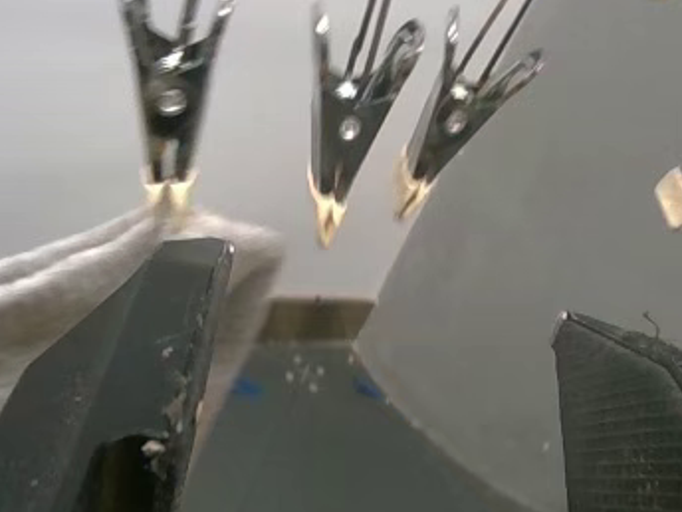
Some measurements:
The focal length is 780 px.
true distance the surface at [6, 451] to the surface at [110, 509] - 0.4 in
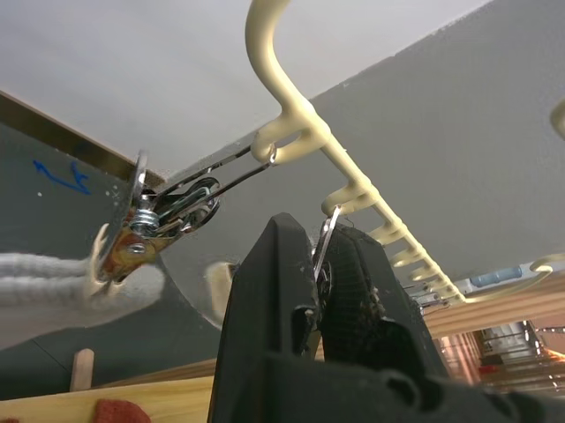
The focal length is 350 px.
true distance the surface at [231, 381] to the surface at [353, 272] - 1.3 in
